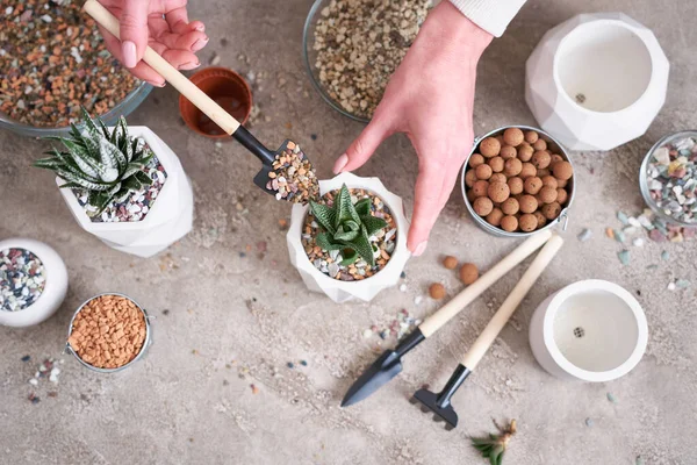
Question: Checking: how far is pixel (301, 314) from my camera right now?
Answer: 0.874m.

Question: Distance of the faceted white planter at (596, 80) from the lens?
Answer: 0.887m.

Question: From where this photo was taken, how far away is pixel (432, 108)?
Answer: 0.776m.

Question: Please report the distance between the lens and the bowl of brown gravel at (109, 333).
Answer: 0.831m.

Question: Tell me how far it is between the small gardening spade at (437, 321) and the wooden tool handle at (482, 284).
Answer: 0.053m.

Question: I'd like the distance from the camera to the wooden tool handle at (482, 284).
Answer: 0.862m.

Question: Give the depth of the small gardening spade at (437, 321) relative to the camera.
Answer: 0.852m.

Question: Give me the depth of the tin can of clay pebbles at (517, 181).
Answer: 0.835m.

